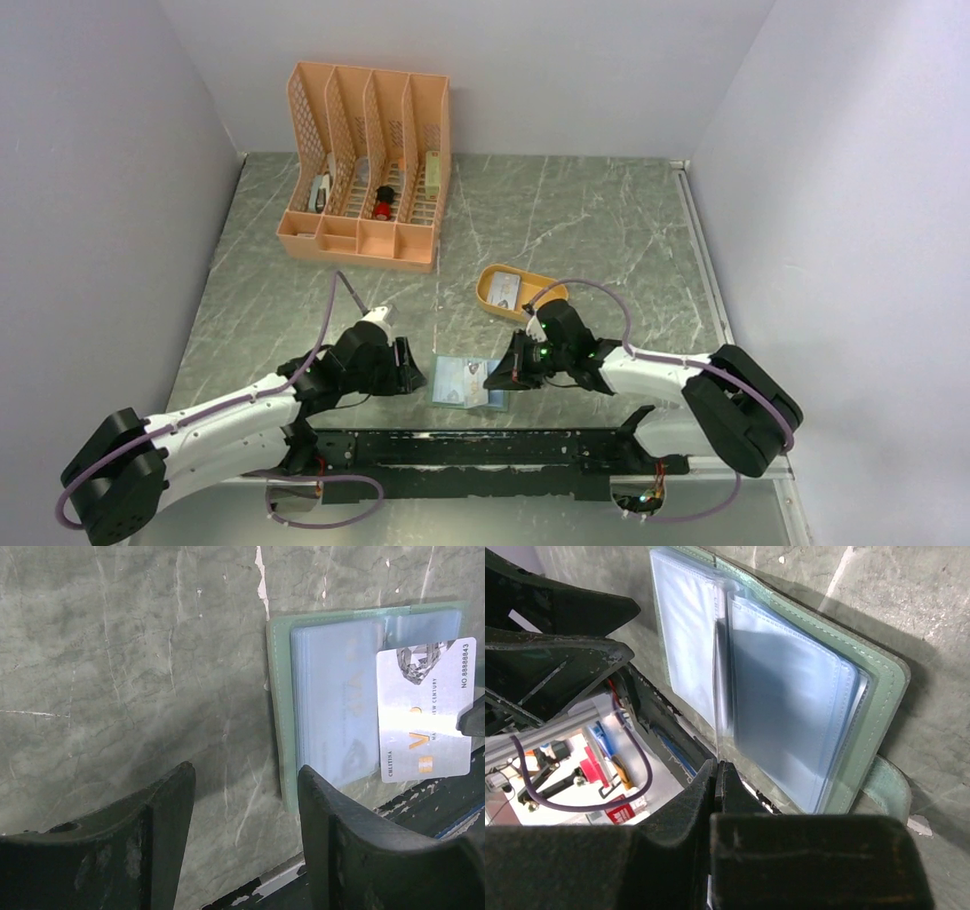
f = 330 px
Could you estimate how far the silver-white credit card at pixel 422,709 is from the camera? 0.188 metres
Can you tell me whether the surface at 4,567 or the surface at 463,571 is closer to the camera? the surface at 4,567
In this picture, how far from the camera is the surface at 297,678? 0.158 metres
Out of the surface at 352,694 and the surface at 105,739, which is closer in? the surface at 105,739
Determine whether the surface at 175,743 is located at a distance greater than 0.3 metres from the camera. no
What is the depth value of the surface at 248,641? 0.154 metres
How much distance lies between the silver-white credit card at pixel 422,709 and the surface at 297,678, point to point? 0.087 metres
